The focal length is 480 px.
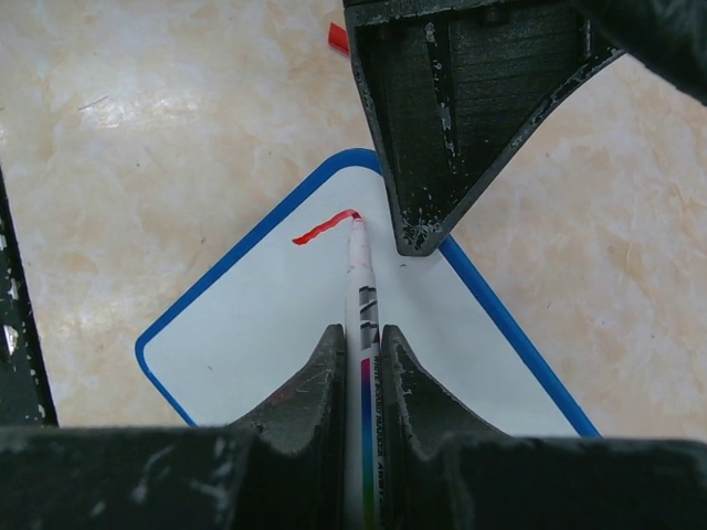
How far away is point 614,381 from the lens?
0.394 metres

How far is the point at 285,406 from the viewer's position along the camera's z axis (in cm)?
8.3

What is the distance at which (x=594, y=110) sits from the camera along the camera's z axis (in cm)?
41.9

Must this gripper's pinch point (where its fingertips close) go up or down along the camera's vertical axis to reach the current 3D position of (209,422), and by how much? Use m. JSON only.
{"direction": "down", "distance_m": 0.072}

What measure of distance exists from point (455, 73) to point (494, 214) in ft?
0.869

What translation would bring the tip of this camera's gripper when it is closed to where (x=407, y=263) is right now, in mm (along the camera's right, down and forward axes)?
(16, -22, 38)

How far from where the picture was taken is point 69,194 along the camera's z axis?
0.316 meters

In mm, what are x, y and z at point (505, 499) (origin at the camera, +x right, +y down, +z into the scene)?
(10, 16, 31)

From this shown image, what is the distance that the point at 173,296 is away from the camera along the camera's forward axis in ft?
1.062

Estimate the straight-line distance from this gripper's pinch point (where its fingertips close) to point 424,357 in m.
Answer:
0.061

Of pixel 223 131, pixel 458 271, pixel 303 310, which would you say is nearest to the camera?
pixel 458 271

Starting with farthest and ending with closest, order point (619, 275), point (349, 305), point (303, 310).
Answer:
point (619, 275), point (303, 310), point (349, 305)

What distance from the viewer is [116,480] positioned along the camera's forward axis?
33 millimetres

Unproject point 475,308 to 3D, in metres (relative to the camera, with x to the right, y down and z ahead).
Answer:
(0.047, 0.017, 0.180)

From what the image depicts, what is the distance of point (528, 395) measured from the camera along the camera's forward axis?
0.185 m

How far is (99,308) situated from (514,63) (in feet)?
0.950

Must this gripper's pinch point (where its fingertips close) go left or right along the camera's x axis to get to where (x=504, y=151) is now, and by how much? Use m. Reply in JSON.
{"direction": "right", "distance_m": 0.040}

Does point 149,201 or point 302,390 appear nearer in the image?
point 302,390

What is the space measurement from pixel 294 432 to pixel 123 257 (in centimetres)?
28.9

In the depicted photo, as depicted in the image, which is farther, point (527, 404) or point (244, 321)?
point (244, 321)

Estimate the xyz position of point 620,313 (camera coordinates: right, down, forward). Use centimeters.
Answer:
(23.4, 4.2, 40.3)

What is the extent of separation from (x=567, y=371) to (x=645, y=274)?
12.1 centimetres

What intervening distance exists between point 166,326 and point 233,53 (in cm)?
20.4

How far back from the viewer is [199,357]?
0.268 metres

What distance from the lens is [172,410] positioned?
0.316m

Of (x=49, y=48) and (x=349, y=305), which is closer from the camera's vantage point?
(x=349, y=305)

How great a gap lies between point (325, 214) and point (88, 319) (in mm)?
202
